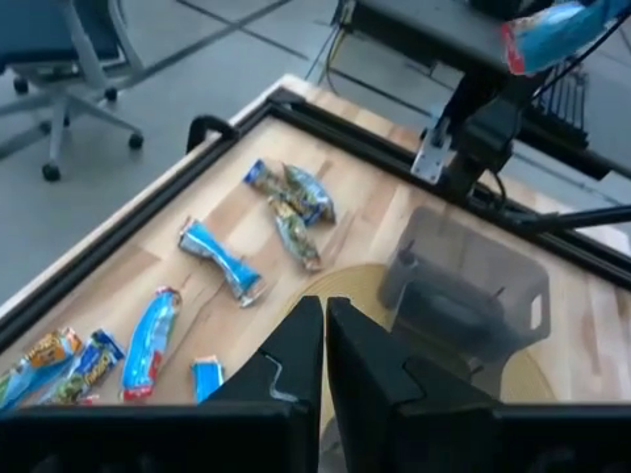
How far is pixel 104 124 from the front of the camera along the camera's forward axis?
1.893 metres

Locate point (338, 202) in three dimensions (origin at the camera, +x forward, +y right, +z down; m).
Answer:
(0.682, 0.035, -0.053)

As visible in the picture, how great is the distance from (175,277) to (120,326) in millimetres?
87

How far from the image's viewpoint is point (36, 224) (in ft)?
4.712

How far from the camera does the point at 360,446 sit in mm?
74

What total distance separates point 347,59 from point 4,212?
8.374 feet

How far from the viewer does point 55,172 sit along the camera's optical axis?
1.579 meters

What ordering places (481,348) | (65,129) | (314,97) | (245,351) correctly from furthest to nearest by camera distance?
(65,129), (314,97), (481,348), (245,351)

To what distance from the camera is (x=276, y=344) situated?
76 mm

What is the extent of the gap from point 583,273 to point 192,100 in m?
1.995

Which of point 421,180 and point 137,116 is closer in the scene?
point 421,180

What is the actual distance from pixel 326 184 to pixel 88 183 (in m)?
1.314

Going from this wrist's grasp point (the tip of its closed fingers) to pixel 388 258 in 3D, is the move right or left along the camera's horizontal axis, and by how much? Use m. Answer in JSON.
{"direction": "right", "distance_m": 0.103}

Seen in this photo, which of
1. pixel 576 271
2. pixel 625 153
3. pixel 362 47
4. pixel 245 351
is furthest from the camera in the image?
pixel 362 47

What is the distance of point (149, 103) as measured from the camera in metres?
2.095

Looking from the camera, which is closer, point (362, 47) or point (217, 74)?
point (217, 74)

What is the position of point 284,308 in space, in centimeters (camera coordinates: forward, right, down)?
(51.6, -3.9, 8.7)

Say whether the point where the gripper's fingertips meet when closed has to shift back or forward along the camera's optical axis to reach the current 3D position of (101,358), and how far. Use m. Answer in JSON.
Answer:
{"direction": "forward", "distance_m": 0.281}

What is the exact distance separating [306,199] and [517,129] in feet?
1.145

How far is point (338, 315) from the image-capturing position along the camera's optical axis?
92 millimetres

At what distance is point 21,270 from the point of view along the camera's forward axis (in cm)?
130.9

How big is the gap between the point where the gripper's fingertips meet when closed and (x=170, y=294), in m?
0.382

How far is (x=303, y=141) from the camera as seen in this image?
76.6cm

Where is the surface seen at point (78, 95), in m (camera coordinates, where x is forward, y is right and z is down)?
(1.709, -0.996, -0.593)

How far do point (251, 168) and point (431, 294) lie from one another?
0.325 m

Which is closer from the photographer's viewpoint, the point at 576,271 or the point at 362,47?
the point at 576,271

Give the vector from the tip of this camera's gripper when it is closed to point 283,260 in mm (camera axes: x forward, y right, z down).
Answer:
(456, -46, 12)
